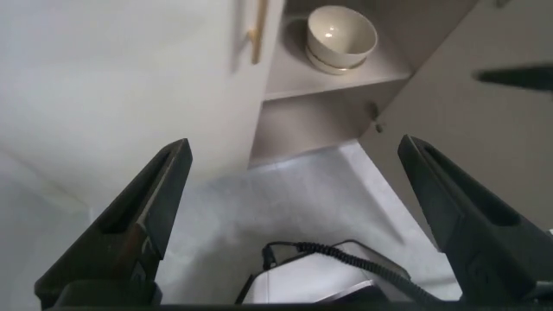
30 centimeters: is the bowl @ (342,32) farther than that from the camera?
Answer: Yes.
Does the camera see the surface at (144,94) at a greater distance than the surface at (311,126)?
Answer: No.
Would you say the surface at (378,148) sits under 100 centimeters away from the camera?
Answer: Yes.
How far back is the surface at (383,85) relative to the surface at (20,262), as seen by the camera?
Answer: 35.4 centimeters farther.
